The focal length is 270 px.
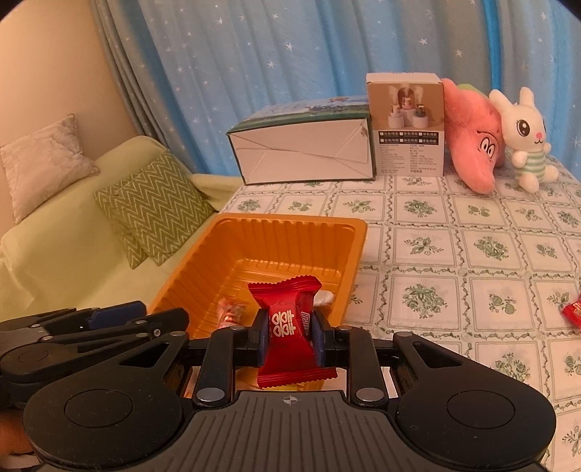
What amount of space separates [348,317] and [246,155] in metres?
0.380

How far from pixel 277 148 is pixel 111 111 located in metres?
1.237

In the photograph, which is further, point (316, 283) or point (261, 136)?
point (261, 136)

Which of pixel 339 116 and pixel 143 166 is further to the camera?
pixel 143 166

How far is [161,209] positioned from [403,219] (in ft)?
3.113

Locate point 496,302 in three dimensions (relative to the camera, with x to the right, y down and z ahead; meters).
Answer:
(0.239, 0.059, 0.244)

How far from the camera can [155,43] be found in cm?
81.0

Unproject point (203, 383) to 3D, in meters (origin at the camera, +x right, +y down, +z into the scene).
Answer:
(-0.022, 0.034, 0.061)

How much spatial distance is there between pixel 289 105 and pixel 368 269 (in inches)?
17.16

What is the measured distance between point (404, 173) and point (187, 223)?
896mm

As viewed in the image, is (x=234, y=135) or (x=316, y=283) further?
(x=234, y=135)

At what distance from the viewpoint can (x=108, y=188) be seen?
943 mm

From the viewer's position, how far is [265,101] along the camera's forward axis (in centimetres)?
84.2

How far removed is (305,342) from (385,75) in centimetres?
47.4

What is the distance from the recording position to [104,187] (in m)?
0.941

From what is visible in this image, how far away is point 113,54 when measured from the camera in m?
0.874

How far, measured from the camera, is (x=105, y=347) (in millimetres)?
103

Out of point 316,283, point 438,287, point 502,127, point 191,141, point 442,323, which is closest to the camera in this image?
point 316,283

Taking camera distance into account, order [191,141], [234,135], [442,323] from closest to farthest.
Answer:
[442,323] < [234,135] < [191,141]

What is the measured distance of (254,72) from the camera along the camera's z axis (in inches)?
30.27

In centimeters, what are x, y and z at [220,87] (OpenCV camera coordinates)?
(-27.3, -64.3, 90.4)

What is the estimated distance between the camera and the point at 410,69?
0.542 metres

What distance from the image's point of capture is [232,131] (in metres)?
0.489
